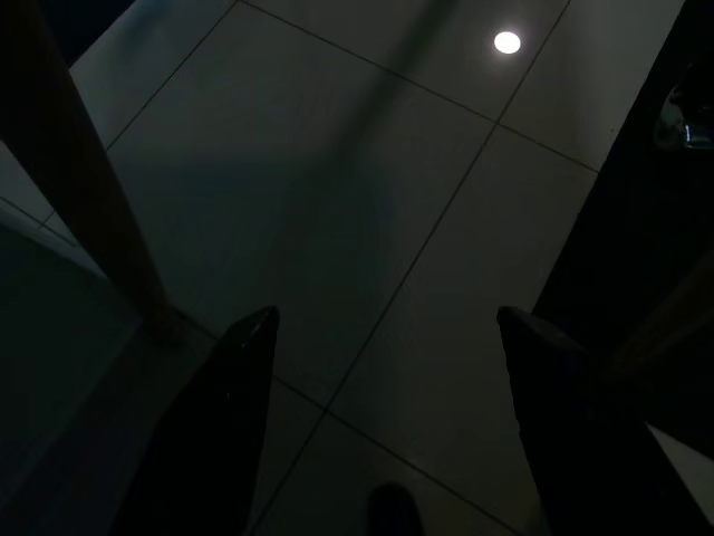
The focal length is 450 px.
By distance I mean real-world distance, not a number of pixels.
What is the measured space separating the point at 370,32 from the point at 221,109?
330 mm

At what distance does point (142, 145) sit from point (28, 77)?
68.5 centimetres

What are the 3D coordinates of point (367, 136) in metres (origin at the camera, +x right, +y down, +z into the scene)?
(0.018, -0.241, 0.821)

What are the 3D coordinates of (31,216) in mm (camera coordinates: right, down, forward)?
(-589, -93, 794)

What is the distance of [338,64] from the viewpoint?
85.9cm

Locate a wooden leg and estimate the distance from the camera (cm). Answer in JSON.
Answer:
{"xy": [83, 190], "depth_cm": 28.8}

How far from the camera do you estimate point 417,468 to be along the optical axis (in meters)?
0.650

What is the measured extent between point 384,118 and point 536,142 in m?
0.280

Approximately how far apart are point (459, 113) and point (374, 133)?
0.534 ft

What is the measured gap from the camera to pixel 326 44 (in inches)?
34.22

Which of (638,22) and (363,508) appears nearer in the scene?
(363,508)

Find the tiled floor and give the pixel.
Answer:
(368, 190)

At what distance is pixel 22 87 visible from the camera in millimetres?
208

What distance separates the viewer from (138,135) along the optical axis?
2.734 feet

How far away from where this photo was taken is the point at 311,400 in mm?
685

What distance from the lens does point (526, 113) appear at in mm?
822

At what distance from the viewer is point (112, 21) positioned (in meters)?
0.905

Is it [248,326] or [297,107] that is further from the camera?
[297,107]

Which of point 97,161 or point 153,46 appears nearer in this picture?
point 97,161
